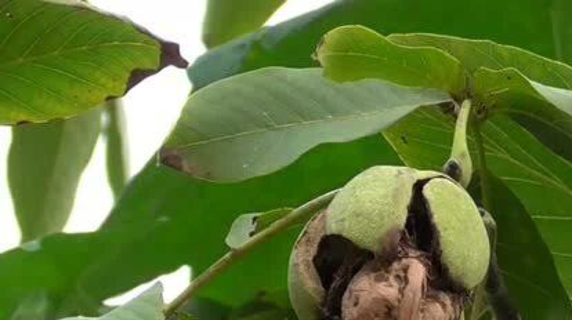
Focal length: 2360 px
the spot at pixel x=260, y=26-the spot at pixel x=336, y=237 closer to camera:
the spot at pixel x=336, y=237
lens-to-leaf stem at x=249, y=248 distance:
571 mm
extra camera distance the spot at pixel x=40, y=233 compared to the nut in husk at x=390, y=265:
354 mm
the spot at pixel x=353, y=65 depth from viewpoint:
579 mm
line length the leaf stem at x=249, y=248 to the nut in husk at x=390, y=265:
65 mm
